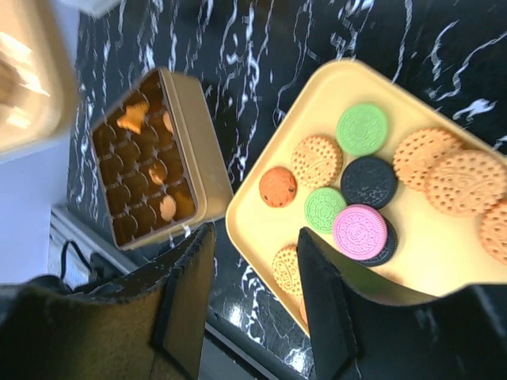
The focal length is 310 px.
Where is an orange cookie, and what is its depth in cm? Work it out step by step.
Location: (465, 182)
Opposite edges: (466, 150), (466, 216)
Span in the image = 216 - 150 = 66 px
Real span ~ 4.6 cm
Depth = focal length * real span / span in the image = 310 * 4.6 / 66 = 21.6 cm
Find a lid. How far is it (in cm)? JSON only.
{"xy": [36, 70], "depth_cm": 11.6}
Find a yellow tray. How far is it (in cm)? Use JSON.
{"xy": [440, 256], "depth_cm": 23.5}
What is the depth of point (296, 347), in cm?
32.4
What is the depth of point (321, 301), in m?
0.093
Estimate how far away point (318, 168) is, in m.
0.280
